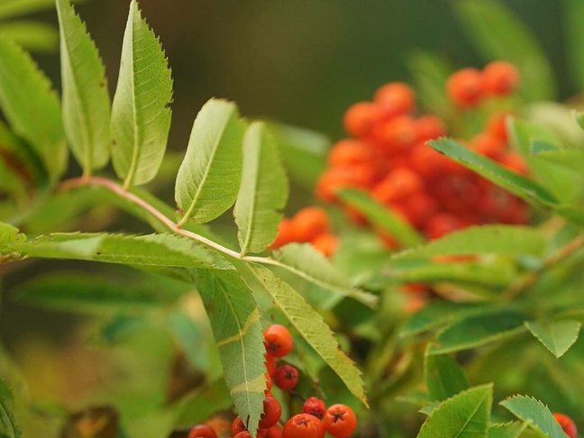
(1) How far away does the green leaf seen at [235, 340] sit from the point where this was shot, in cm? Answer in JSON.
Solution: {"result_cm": 39.0}
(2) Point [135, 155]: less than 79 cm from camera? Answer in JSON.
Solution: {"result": true}
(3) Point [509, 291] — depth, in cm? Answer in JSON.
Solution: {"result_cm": 50.8}
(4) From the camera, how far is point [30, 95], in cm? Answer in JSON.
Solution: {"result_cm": 48.5}
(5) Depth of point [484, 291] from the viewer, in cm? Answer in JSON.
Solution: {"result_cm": 51.8}
